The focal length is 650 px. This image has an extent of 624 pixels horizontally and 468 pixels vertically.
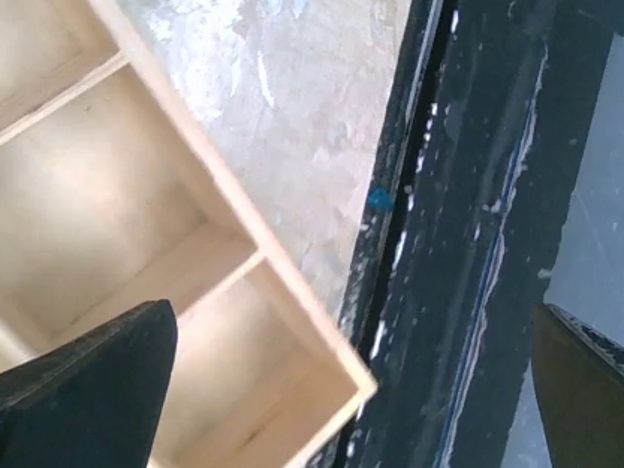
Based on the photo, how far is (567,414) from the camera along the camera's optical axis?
114 mm

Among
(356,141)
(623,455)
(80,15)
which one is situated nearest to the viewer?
(623,455)

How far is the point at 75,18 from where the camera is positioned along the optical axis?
22.0 centimetres

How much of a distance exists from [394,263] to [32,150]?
0.17 m

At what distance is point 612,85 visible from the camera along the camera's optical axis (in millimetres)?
358

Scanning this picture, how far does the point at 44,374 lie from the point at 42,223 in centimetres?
14.9

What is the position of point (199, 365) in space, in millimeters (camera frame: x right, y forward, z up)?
(-46, 280, -55)

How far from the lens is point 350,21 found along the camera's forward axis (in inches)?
11.02

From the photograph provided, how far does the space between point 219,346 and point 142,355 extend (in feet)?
0.50

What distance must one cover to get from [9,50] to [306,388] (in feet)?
0.55

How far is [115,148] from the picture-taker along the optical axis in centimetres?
24.5

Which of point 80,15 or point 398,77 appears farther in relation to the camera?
point 398,77

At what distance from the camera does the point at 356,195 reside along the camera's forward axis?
0.30 metres

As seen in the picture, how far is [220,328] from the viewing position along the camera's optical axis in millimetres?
282

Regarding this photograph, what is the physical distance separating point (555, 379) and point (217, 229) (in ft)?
0.54

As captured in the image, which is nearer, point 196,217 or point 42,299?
point 42,299

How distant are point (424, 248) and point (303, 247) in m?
0.07

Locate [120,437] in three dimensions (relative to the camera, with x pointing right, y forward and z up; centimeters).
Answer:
(-3.4, 12.2, -3.7)

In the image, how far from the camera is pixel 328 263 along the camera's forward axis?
0.30 m

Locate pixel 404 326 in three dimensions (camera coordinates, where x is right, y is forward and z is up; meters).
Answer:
(0.047, 0.326, -0.047)

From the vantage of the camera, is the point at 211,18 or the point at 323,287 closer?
the point at 211,18

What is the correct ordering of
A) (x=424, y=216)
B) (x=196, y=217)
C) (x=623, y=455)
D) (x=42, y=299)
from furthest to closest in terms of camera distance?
1. (x=424, y=216)
2. (x=196, y=217)
3. (x=42, y=299)
4. (x=623, y=455)

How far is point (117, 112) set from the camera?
0.797 feet
